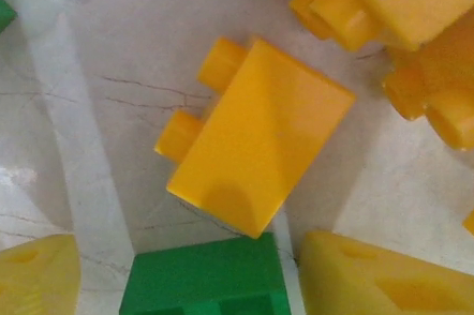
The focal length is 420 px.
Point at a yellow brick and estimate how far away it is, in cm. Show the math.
Pixel: (241, 159)
Endpoints: (202, 209), (292, 58)
Apparent size = sqrt((292 - 202)**2 + (209 - 58)**2) = 176 px
Actual size ~ 3.1 cm
Distance = focal length * actual size / apparent size = 420 * 3.1 / 176 = 7.4 cm
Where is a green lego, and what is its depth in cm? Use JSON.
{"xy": [212, 298], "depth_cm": 7.5}
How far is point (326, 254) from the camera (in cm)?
7.7
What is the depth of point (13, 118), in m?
0.091
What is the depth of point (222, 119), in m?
0.072
